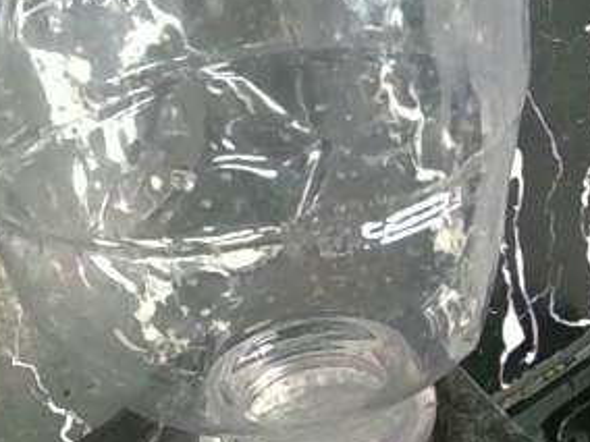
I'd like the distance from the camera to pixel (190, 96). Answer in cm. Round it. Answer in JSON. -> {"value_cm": 9}
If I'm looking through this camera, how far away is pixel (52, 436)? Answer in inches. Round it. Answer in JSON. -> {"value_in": 11}
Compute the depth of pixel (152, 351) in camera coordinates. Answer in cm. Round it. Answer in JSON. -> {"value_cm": 10}
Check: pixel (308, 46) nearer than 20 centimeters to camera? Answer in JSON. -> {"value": true}
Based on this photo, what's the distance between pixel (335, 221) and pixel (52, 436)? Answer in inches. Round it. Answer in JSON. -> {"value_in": 8}
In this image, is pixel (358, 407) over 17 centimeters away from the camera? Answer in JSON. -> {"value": false}
